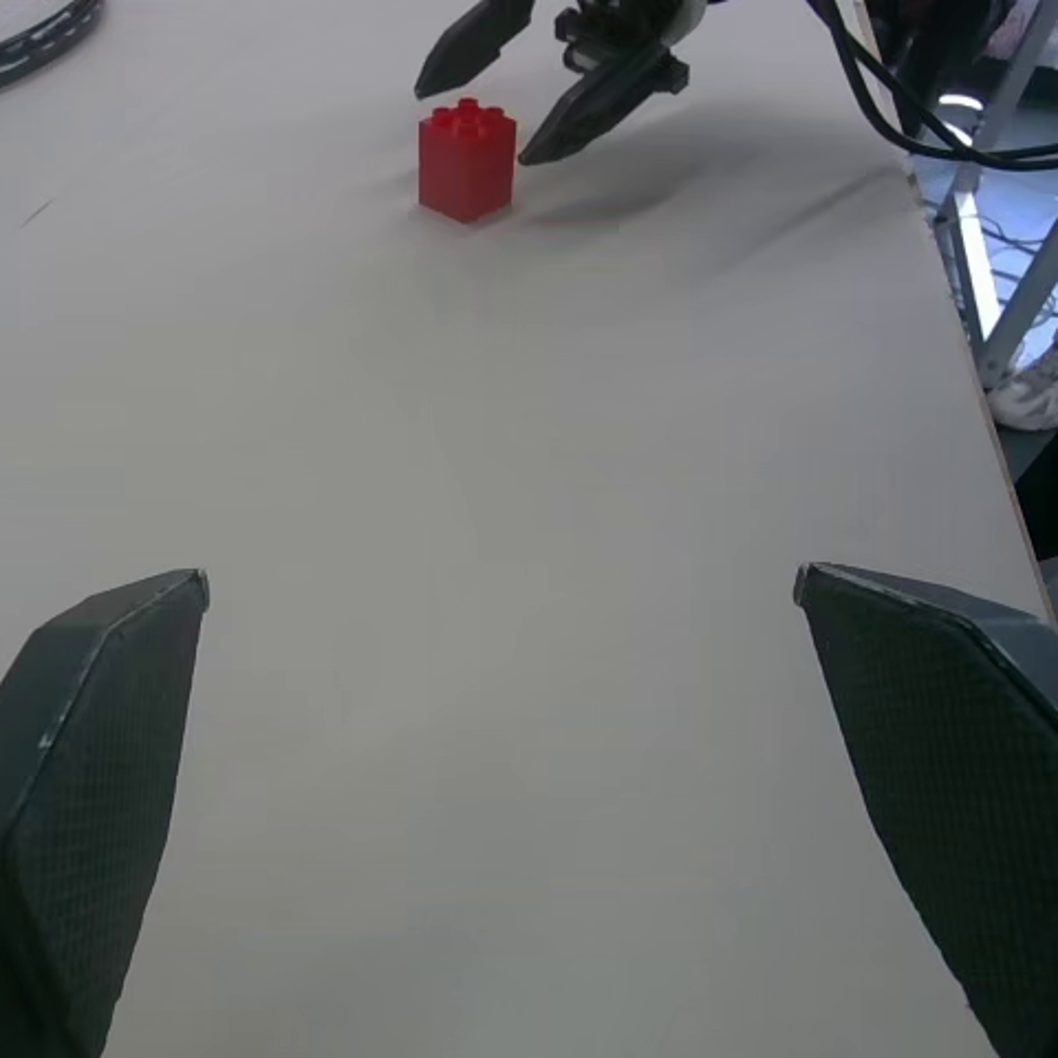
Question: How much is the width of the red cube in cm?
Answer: 3.9

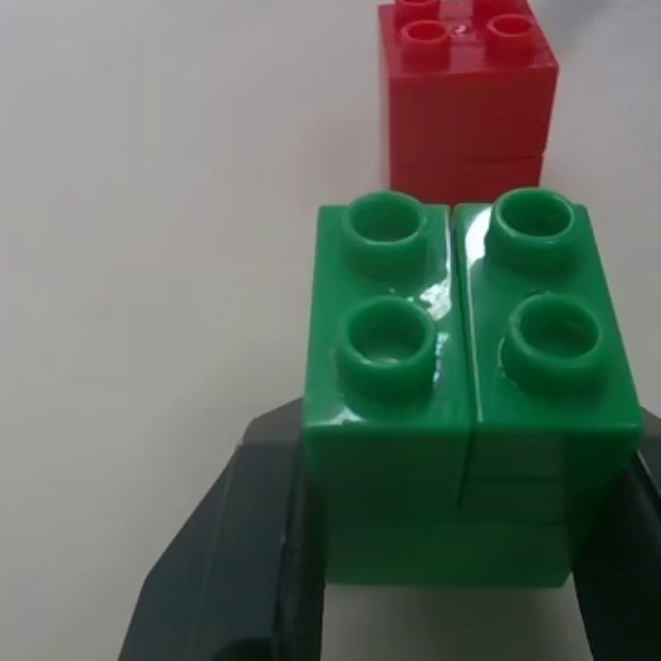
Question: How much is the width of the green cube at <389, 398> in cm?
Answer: 1.6

